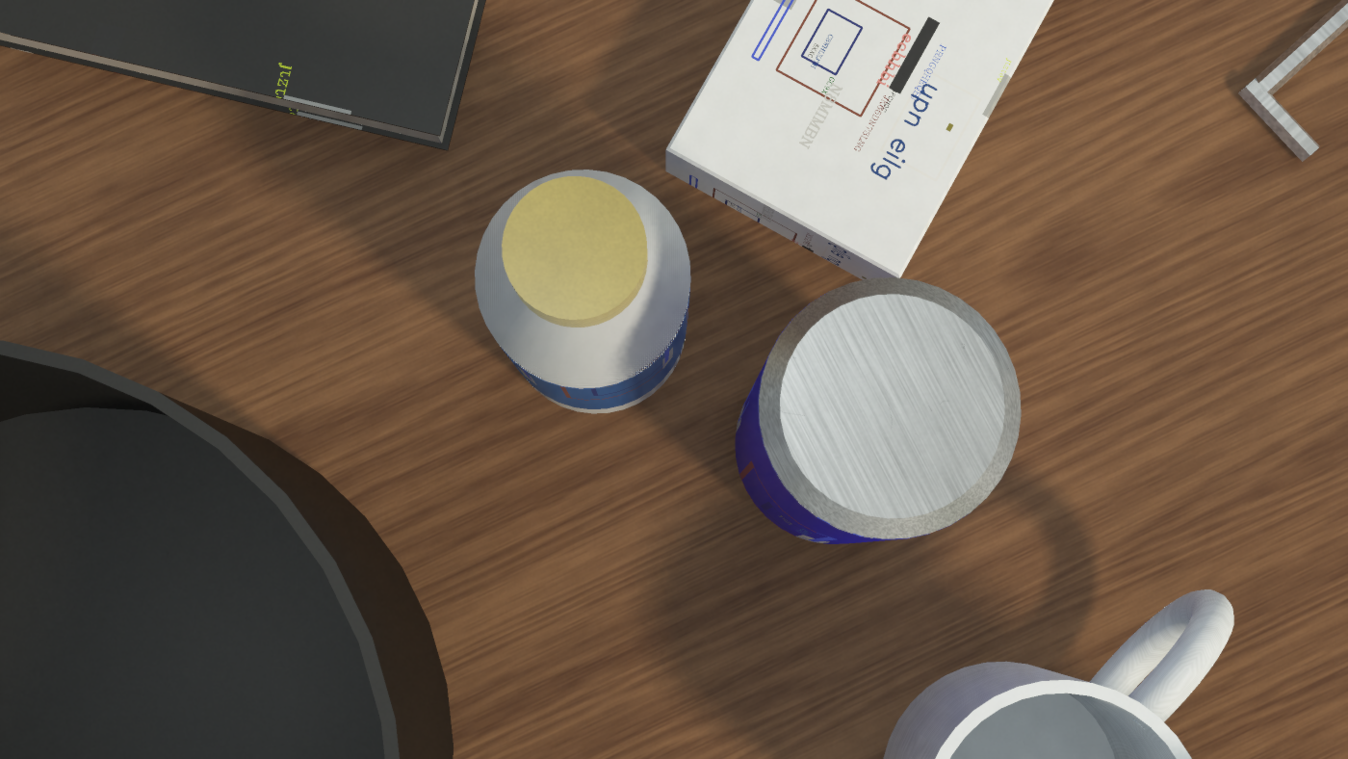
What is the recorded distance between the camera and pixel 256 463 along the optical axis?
15.26 inches

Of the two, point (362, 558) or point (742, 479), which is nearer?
point (362, 558)

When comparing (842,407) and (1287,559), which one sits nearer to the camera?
(842,407)

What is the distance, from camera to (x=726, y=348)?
50.3 centimetres

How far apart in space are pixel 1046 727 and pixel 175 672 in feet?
0.76

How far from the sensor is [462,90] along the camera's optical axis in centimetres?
50.9

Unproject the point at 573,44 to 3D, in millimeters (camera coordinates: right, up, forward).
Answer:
(-28, 93, 511)

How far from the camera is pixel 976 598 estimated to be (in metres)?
0.50

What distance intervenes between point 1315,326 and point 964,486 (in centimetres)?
18.6

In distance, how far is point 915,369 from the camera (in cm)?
36.8

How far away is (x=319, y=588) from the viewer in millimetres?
492

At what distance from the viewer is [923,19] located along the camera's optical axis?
483mm

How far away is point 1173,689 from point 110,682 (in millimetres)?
273

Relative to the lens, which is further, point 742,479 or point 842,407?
point 742,479

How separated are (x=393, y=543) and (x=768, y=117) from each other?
0.15 metres

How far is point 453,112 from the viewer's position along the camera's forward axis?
50.8 cm

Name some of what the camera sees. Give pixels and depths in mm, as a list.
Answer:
- mug [1072, 714]: 490 mm

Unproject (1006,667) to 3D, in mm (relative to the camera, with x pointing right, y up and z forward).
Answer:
(86, -74, 473)
